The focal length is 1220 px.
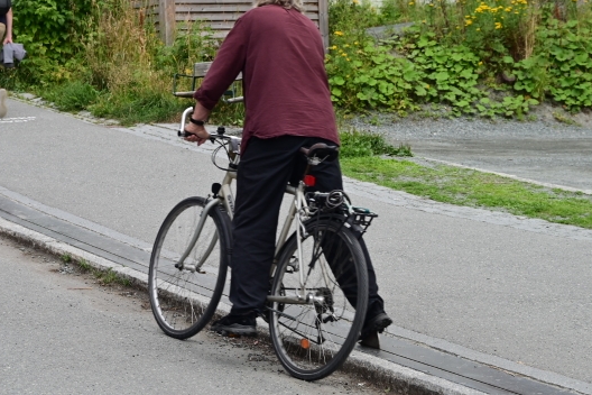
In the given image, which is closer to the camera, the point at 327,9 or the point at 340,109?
the point at 340,109

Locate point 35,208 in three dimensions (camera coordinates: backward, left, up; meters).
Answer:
(-9.93, 2.13, -0.09)

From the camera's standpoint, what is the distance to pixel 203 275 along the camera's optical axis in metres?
6.66

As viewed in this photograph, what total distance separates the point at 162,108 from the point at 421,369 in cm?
911

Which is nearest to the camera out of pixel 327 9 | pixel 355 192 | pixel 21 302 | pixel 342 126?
pixel 21 302

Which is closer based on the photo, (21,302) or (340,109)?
(21,302)

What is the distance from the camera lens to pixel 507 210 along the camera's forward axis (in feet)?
32.6

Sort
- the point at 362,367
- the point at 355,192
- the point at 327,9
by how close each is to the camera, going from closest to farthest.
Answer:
1. the point at 362,367
2. the point at 355,192
3. the point at 327,9

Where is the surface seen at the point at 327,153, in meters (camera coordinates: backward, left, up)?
(-6.02, -0.16, 0.22)

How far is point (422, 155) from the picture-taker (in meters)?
13.2

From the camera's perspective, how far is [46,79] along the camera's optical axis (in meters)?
16.4

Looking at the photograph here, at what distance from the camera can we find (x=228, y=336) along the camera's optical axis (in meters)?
6.40

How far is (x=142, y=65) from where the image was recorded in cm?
1556

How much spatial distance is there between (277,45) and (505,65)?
11.3 meters

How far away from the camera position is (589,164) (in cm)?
1302

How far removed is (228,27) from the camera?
17793 mm

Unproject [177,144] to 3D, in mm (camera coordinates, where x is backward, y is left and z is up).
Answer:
(-12902, 1252, 564)

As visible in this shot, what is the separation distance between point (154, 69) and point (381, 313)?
1025 centimetres

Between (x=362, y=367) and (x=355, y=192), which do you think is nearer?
(x=362, y=367)

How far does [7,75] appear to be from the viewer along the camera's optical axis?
660 inches

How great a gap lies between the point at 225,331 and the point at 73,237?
2911 millimetres

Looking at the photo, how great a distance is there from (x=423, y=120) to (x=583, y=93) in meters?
2.51

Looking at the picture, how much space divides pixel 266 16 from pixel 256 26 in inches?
2.8
